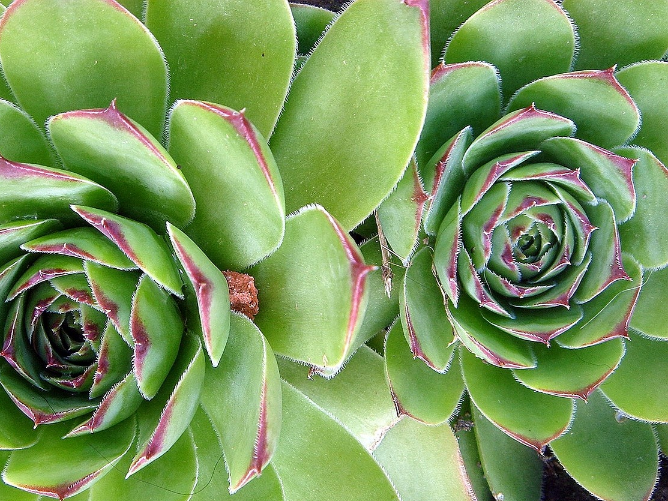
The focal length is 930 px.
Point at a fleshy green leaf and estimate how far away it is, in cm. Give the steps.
Location: (244, 401)
Endpoints: (244, 317), (245, 482)
Size in pixels = sqrt((245 - 244)^2 + (482 - 317)^2) = 165 px
Real size ≈ 2.5 cm
Distance = focal length * real size / size in pixels = 930 * 2.5 / 165 = 14.1 cm
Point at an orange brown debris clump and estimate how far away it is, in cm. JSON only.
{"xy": [242, 293], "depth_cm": 15.2}
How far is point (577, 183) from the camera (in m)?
0.149
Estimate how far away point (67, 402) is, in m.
0.146
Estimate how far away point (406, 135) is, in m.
0.142
